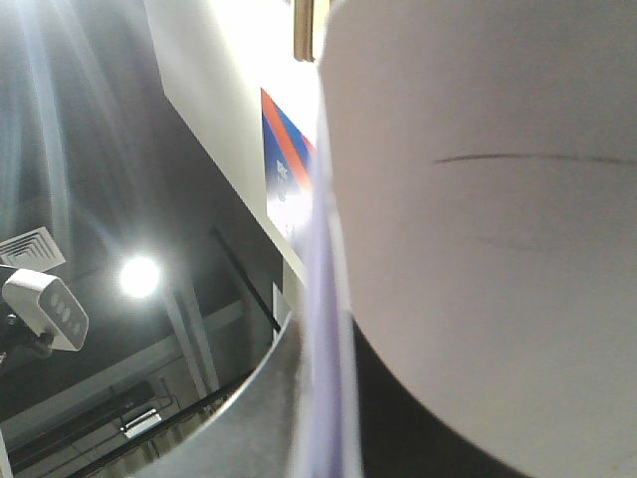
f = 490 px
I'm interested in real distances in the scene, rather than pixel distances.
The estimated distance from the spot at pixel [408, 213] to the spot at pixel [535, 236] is 3 cm.
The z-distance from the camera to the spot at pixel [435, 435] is 7 cm.
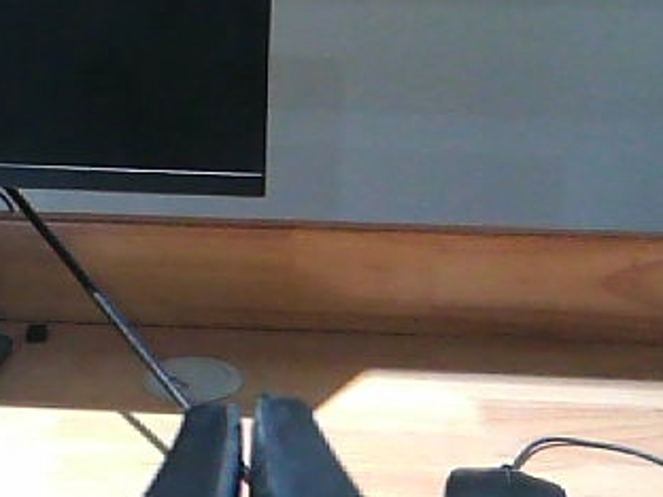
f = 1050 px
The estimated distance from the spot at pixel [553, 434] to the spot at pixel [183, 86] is 31 cm.
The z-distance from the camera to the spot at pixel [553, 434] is 67 cm.
